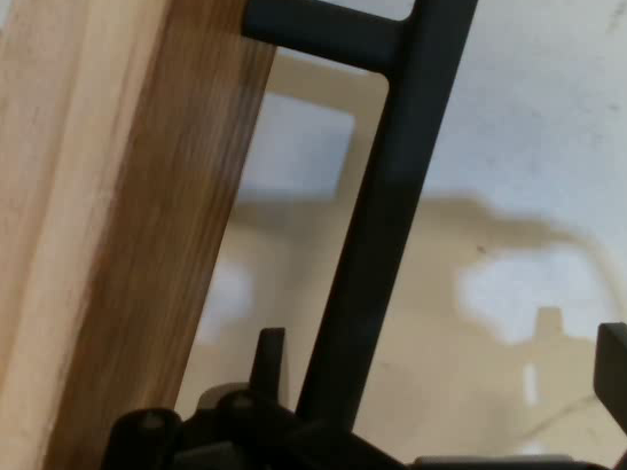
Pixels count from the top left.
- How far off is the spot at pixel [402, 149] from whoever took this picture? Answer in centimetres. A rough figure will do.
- 15 cm
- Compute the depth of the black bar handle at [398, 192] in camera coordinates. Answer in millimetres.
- 146 mm
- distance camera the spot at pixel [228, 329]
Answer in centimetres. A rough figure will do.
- 25 cm
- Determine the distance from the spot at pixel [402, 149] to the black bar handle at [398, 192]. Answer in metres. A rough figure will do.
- 0.01 m
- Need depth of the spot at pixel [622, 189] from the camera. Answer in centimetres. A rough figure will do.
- 24 cm
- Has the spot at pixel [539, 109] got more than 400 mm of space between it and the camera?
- no
